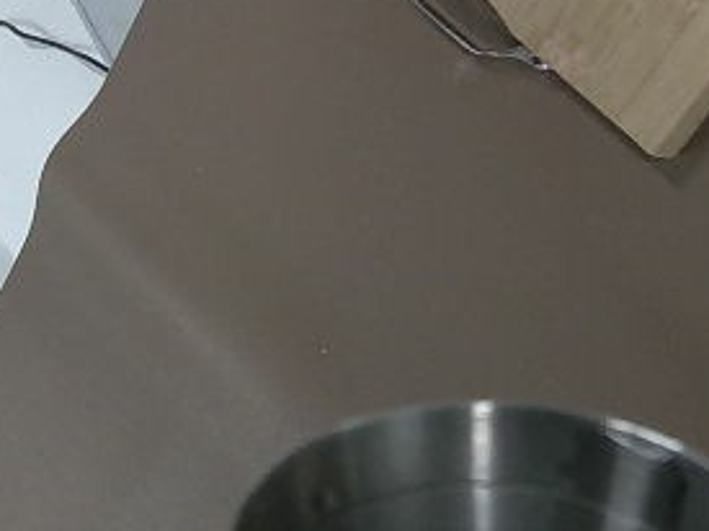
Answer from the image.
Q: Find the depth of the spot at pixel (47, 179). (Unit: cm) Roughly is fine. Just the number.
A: 67
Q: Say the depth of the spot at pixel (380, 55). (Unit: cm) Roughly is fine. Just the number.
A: 52
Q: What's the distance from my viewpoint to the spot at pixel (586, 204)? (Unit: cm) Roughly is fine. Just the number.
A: 46
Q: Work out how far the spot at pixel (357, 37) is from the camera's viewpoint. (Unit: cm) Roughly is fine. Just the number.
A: 53
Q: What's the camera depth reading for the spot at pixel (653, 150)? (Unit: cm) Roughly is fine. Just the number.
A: 42
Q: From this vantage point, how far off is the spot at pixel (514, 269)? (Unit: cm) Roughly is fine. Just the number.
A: 48
